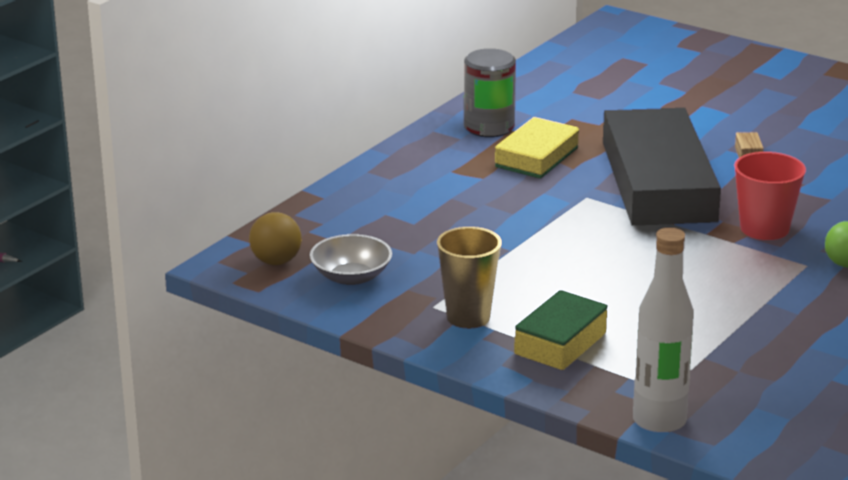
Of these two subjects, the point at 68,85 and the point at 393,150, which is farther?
the point at 68,85

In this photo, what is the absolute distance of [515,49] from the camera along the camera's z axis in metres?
3.233

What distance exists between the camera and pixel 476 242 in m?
2.410

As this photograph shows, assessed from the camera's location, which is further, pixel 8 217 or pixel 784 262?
pixel 8 217

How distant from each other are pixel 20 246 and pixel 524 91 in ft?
4.216

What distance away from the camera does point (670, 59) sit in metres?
3.111

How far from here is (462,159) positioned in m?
2.805

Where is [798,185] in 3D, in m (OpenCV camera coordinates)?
(0.478, -0.070, 2.558)

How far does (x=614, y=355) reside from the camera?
7.694 feet

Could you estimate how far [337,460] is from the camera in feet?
10.243

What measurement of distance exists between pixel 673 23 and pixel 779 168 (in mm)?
676

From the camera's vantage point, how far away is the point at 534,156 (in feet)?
8.990

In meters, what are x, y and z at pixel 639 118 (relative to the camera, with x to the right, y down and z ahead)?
(0.301, -0.170, 2.798)

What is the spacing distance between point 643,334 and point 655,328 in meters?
0.020

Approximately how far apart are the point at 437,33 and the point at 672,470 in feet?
3.464

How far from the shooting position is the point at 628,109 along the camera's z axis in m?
2.824
